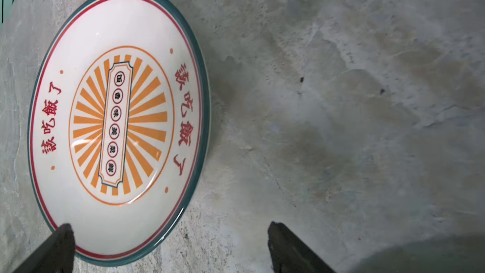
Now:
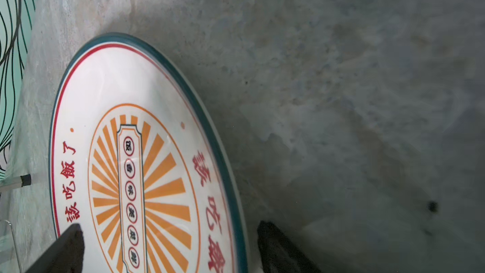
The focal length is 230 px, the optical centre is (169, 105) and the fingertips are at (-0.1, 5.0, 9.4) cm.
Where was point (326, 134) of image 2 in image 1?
[257, 52]
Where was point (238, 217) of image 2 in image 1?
[207, 97]
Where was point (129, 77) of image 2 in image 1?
[130, 23]
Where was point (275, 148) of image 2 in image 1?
[229, 64]
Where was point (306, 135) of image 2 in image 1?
[247, 54]
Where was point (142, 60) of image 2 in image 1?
[148, 7]
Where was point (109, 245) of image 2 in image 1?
[85, 166]
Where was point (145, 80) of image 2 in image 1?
[145, 23]
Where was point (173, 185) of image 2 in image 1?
[156, 99]
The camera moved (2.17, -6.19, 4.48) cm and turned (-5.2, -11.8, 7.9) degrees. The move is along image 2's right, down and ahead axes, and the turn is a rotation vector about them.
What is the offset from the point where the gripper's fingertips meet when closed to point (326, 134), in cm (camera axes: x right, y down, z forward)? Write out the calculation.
Match in image 1: (257, 52)
Lens distortion: small
With the camera's turn undone = (257, 52) rotated by (5.2, 11.8, -7.9) degrees = (309, 5)
Disparity in y = 5 - 134 = -129 px
Pixels from centre = 5 - 105 = -100 px
Depth = (focal length * move down - pixels from centre * move ahead) / disparity = (230 * (-6.19) - (-100) * 4.48) / (-129) = (-1423.7 - (-448)) / (-129) = -975.7 / (-129) = 7.6 cm
Right of the camera = (x - centre x) * depth / focal length = (326 - 169) * 7.6 / 230 = 5.2 cm
Down from the camera = (y - centre y) * depth / focal length = (134 - 105) * 7.6 / 230 = 1.0 cm
From the fingertips = (right, down, depth) - fingertips = (5.2, 1.0, 7.6) - (-0.1, 5.0, 9.4) = (5.3, -4.0, -1.8) cm
Is that point where the fingertips would close? no
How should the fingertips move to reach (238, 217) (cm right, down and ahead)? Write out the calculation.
Match in image 1: (207, 97)
Lens distortion: small
With the camera's turn undone = (207, 97) rotated by (5.2, 11.8, -7.9) degrees = (255, 66)
Disparity in y = 66 - 217 = -151 px
Pixels from centre = 66 - 105 = -39 px
Depth = (focal length * move down - pixels from centre * move ahead) / disparity = (230 * (-6.19) - (-39) * 4.48) / (-151) = (-1423.7 - (-174.72)) / (-151) = -1248.98 / (-151) = 8.3 cm
Right of the camera ~ 2.4 cm
Down from the camera ~ 3.8 cm
From the fingertips = (right, down, depth) - fingertips = (2.4, 3.8, 8.3) - (-0.1, 5.0, 9.4) = (2.5, -1.2, -1.1) cm
Is that point where the fingertips would close? maybe
